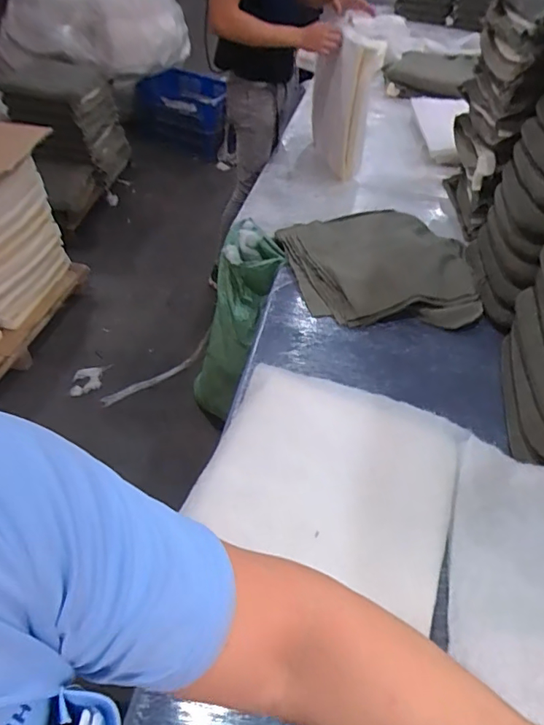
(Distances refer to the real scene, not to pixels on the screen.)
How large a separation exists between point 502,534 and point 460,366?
0.449 m

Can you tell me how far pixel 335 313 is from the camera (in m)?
1.274

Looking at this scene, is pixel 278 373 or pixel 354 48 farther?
pixel 354 48

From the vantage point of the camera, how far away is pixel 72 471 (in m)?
0.252

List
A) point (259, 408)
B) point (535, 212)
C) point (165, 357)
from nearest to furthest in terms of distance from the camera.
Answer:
point (259, 408)
point (535, 212)
point (165, 357)

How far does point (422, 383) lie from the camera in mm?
1155

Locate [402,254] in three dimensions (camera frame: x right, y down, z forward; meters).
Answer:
(0.369, -0.306, 1.365)

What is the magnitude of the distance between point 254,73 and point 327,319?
115.3 centimetres

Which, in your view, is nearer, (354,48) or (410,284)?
(410,284)

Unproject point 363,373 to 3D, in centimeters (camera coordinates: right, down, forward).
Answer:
(22.0, 2.5, 116.2)

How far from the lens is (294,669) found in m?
0.313

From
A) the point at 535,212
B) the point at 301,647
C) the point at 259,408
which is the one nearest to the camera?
the point at 301,647

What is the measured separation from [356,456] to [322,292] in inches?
21.52

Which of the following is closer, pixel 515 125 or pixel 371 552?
pixel 371 552

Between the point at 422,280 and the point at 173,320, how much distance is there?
3.921 feet

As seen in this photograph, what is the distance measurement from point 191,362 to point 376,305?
90.3cm

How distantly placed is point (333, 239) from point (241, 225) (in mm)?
322

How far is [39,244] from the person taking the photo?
1.961 meters

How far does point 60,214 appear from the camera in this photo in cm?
244.3

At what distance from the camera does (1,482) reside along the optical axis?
0.711 ft

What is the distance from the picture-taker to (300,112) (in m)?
2.314

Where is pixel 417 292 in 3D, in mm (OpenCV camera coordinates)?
(389, -186, 1294)

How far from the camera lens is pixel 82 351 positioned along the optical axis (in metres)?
2.014
